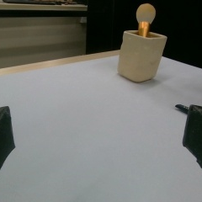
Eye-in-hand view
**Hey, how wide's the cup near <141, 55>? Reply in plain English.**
I'd estimate 9.6 cm.

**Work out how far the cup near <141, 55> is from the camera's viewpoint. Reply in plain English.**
I'd estimate 40.9 cm.

